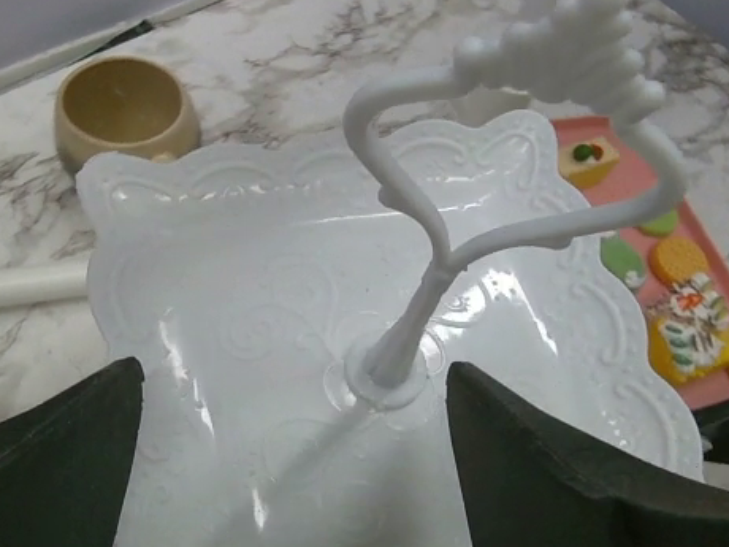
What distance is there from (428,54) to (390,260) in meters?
0.485

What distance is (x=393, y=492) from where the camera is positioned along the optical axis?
0.167m

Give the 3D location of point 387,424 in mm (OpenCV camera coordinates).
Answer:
(6, 42, 173)

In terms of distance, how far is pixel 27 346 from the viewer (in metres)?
0.404

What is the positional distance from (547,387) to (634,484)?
10.2 cm

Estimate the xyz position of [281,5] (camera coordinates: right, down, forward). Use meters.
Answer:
(-0.084, -0.268, 0.625)

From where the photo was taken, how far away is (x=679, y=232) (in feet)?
1.845

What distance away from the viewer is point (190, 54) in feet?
1.865

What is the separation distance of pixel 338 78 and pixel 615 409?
18.83 inches

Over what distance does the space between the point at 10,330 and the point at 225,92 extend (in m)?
0.274

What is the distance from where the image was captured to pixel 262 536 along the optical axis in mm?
159

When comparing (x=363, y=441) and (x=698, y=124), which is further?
(x=698, y=124)

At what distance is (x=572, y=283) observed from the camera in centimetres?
19.0

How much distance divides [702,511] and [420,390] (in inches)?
4.52

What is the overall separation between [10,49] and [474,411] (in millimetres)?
559

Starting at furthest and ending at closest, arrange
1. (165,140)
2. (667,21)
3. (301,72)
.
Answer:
(667,21)
(301,72)
(165,140)

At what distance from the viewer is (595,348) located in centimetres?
18.1

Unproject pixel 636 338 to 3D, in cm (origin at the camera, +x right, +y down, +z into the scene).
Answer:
(7.6, 1.8, 17.9)

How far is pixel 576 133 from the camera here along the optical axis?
0.601 meters

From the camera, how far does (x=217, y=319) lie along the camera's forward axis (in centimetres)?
17.7

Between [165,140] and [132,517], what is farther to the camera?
[165,140]

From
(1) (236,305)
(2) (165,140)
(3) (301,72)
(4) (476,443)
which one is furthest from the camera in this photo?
(3) (301,72)
